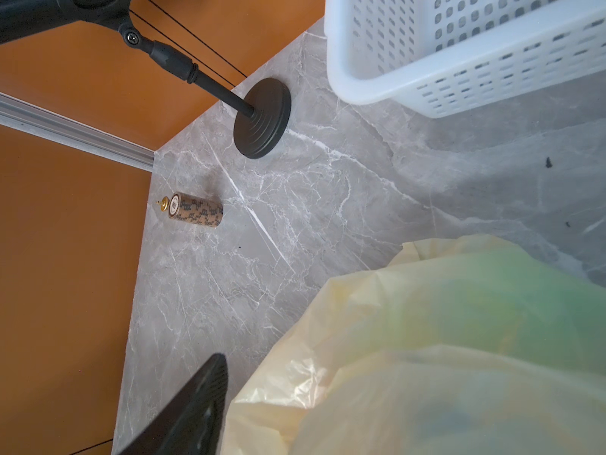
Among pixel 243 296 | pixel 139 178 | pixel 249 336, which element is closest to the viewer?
pixel 249 336

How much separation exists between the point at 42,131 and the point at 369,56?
718 millimetres

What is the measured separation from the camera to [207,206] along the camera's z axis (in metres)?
0.404

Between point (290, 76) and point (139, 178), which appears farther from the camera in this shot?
point (139, 178)

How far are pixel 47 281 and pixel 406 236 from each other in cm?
69.4

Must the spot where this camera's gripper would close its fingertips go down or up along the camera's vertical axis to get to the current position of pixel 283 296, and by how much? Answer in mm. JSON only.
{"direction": "down", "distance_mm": 28}

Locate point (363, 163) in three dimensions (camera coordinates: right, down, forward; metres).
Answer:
(0.064, -0.062, 0.261)

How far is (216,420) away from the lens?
8.8 cm

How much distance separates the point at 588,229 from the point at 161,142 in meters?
0.778

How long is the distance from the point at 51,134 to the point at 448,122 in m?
0.768

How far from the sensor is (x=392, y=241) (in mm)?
229

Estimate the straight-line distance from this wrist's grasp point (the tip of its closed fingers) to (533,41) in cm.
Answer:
15.4

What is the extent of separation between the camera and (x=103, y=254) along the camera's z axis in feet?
2.015

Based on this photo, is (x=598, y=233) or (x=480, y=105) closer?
(x=598, y=233)

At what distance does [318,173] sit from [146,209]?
0.592 m

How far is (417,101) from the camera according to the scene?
0.174 meters

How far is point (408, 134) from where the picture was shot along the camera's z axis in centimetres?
23.4

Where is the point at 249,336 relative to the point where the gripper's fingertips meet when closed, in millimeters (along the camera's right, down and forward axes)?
(-69, 81, 234)

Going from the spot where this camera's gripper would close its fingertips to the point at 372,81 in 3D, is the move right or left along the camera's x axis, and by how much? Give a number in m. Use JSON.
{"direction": "right", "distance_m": 0.038}

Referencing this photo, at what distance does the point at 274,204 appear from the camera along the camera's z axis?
34.2 cm

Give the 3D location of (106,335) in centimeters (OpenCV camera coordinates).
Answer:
(-43.7, 22.5, 59.4)

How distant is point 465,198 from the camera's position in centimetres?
19.6

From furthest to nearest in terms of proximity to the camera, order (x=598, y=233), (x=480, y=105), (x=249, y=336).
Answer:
(x=249, y=336) → (x=480, y=105) → (x=598, y=233)

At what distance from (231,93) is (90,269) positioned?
0.522 meters

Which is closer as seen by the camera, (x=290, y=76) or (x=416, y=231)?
(x=416, y=231)

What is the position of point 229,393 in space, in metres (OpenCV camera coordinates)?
(-0.093, 0.198, 0.337)

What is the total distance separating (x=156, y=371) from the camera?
0.474 m
